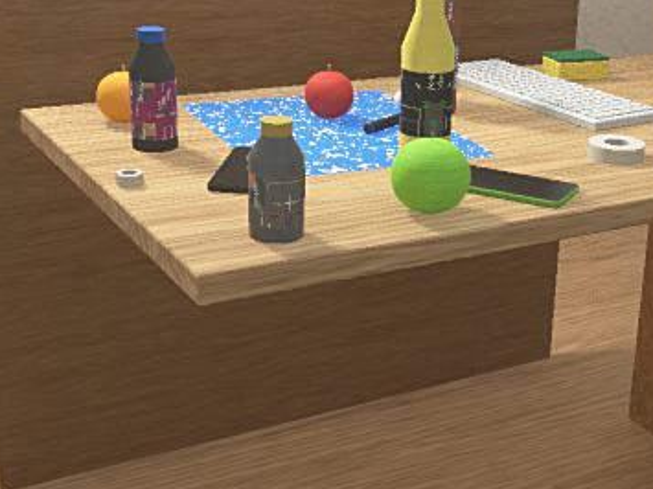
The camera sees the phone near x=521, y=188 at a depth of 1.31 m.
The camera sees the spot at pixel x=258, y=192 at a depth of 1.16 m.
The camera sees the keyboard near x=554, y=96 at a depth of 1.68 m.
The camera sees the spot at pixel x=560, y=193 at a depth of 1.30 m.
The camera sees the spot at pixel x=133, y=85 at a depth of 1.42 m.
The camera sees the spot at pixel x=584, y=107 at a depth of 1.62 m.
